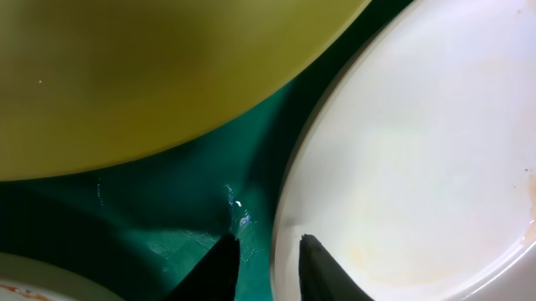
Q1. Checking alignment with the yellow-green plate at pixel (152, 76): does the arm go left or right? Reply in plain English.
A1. Should be left.

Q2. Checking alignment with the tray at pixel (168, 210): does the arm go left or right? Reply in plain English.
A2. Should be left.

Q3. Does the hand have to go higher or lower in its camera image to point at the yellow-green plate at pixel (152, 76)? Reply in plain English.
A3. Up from the camera's view.

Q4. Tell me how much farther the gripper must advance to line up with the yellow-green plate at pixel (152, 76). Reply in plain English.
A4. Roughly 0.5 cm ahead of the tips.

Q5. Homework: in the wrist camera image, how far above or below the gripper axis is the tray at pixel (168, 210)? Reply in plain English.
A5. Looks like 1.2 cm up.

